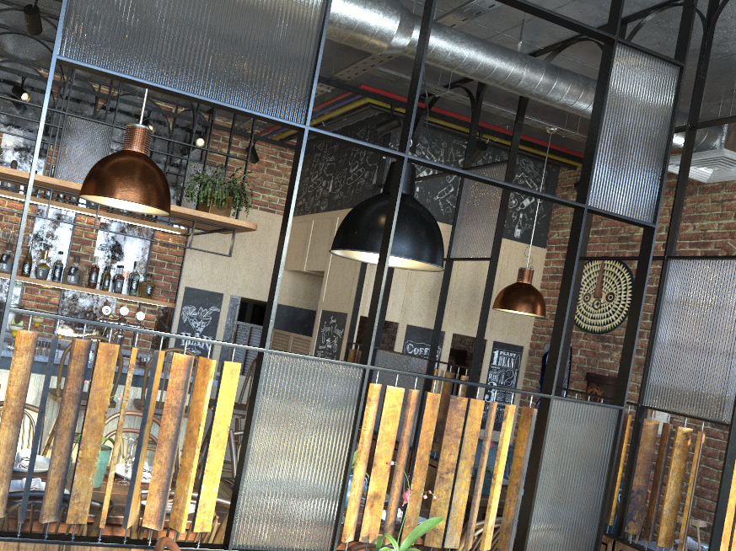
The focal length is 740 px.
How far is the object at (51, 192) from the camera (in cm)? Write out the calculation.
Endpoints: (47, 168), (50, 201)
Physical size ≈ 29.2 cm
Size in pixels = √((50 − 47)² + (201 − 168)²) = 33 px
Distance from the camera = focal length × physical size ÷ size in pixels = 740 × 29.2 ÷ 33 = 654.8 cm
